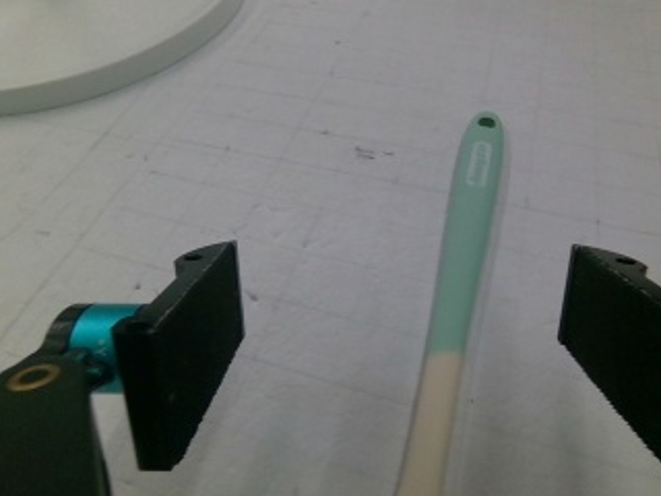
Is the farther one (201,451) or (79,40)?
(79,40)

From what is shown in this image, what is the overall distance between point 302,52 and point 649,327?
0.202 meters

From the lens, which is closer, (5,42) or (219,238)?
(219,238)

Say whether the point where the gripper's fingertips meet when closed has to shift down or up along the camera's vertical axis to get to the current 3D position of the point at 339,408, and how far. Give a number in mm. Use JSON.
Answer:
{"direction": "down", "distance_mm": 36}

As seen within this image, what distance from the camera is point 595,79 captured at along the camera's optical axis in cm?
20.0

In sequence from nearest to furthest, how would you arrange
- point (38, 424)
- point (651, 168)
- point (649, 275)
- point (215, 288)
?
point (38, 424)
point (215, 288)
point (649, 275)
point (651, 168)

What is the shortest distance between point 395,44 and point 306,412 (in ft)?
0.607

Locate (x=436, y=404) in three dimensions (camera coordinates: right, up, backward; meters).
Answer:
(0.029, -0.042, -0.120)

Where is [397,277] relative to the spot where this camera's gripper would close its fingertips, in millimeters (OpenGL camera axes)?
(5, -2, -32)

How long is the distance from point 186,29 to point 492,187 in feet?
0.551

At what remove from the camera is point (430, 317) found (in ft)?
0.445

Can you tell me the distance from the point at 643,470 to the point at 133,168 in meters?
0.196

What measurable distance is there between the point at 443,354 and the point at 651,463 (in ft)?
0.190

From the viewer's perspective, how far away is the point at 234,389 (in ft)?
0.417

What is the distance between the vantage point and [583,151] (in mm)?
173

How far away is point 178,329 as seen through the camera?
0.075m

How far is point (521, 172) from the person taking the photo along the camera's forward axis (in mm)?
168

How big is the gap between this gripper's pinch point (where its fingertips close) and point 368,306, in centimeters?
2.9

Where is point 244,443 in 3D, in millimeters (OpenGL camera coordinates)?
(-22, -51, -119)

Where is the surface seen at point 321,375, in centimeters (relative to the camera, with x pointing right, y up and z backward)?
(-0.2, -3.6, -12.8)

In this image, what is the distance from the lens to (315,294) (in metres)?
0.143

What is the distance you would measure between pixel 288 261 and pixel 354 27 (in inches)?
5.94

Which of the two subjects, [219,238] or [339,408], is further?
[219,238]

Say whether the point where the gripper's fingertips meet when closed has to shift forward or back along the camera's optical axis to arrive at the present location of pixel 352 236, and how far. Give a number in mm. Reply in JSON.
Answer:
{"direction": "forward", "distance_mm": 43}

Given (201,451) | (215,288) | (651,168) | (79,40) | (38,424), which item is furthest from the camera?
(79,40)

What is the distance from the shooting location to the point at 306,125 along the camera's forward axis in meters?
0.193

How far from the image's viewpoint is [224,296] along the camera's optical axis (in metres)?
0.095
